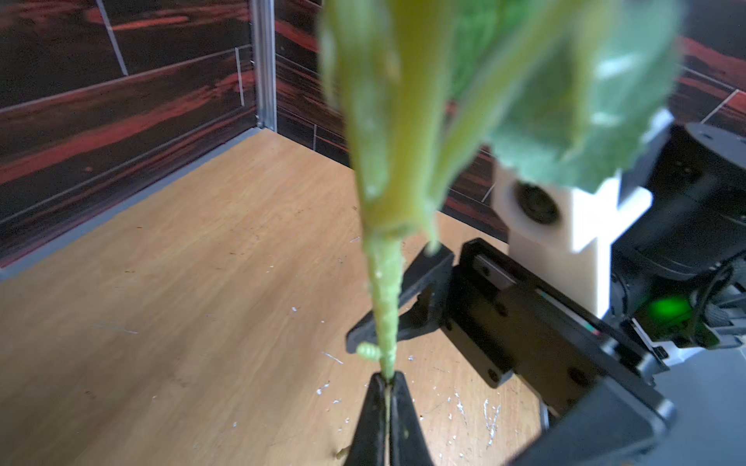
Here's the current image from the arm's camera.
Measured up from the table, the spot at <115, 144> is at 0.074 meters.
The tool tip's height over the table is 0.270 meters.
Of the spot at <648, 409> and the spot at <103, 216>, the spot at <648, 409> is higher.
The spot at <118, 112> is 0.114 meters above the table.
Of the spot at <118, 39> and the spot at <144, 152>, the spot at <118, 39> is higher.
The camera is 0.370 meters above the table.
